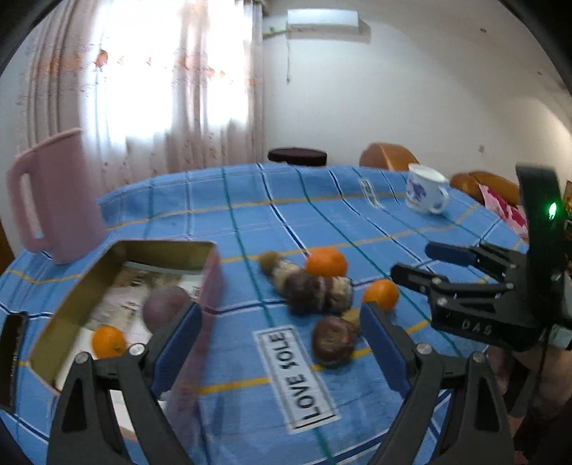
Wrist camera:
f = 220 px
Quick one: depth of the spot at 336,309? About 192 mm from the camera.
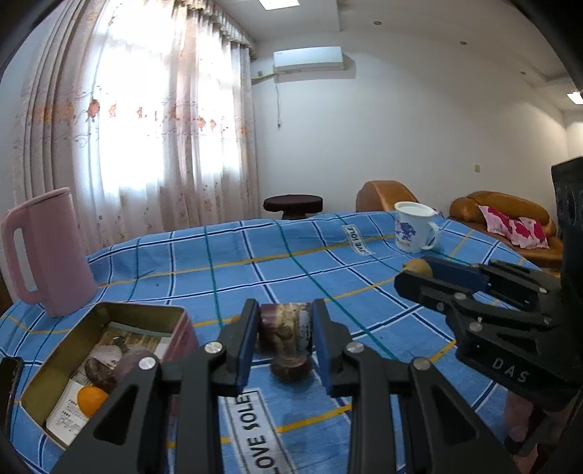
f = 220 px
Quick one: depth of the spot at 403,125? About 2040 mm from the camera.
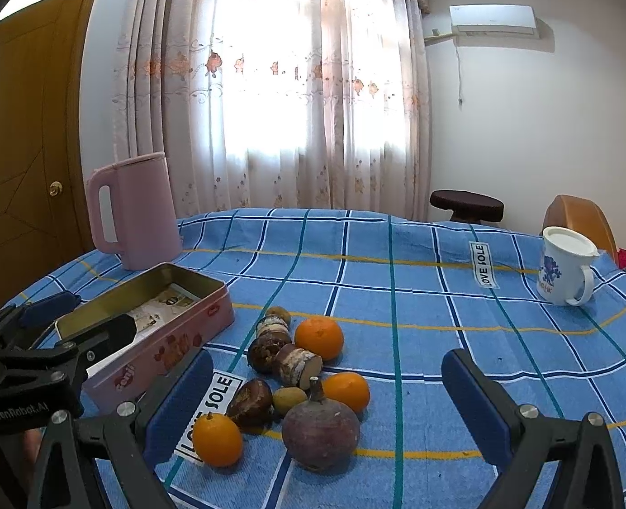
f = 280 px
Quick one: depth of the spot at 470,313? About 302 mm from the camera.
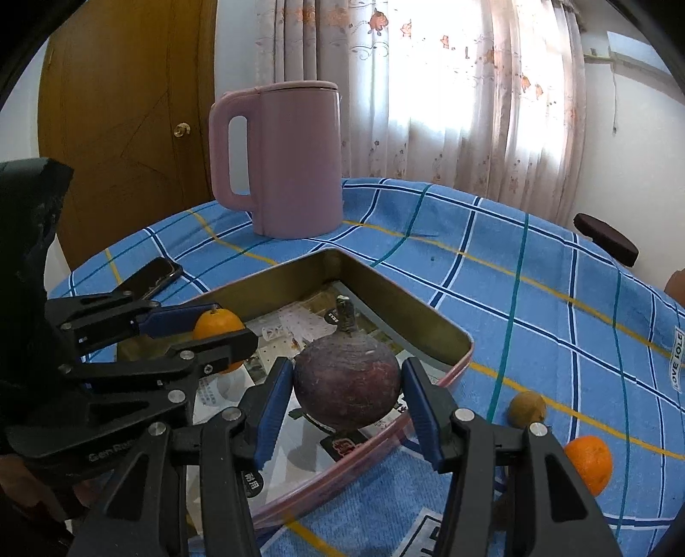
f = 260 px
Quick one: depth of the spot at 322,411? About 102 mm from the camera.
